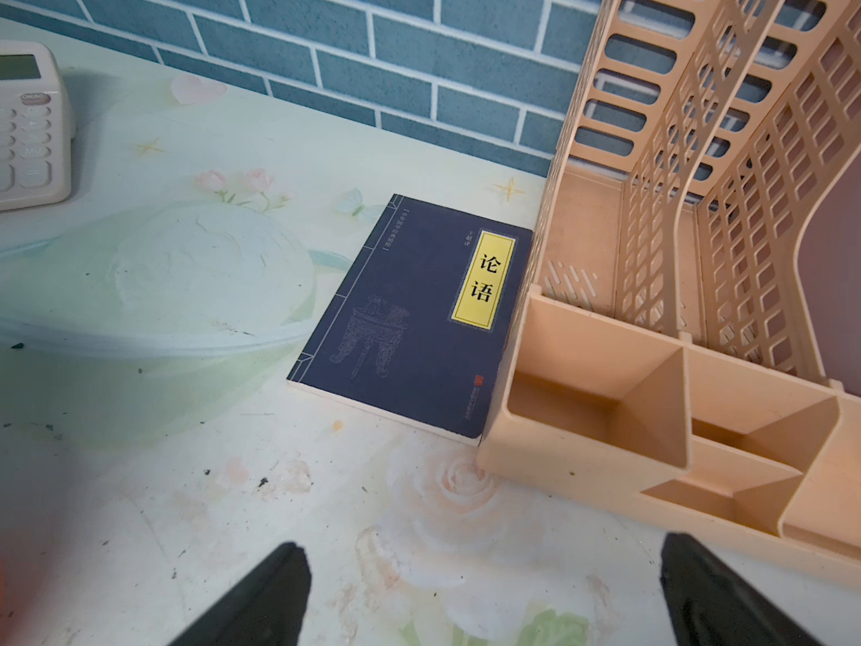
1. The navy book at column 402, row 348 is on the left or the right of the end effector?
Left, as far as I can tell.
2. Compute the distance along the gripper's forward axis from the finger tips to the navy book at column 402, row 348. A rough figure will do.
17 cm forward.
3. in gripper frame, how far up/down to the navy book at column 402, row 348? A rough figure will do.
It's 3 cm down in the gripper's frame.
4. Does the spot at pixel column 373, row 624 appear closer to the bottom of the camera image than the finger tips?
Yes.
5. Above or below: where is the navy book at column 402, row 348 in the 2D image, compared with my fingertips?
In the 2D image, the navy book at column 402, row 348 is above the fingertips.
